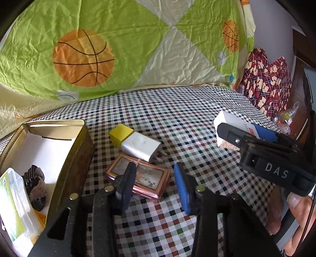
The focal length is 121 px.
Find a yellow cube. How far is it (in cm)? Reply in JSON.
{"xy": [120, 134], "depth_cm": 17.7}
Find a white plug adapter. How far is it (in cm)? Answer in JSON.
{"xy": [141, 147], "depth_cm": 16.3}
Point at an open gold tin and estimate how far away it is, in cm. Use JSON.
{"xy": [65, 138], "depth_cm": 17.5}
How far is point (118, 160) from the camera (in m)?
0.150
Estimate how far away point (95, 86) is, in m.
0.269
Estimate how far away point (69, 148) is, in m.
0.169
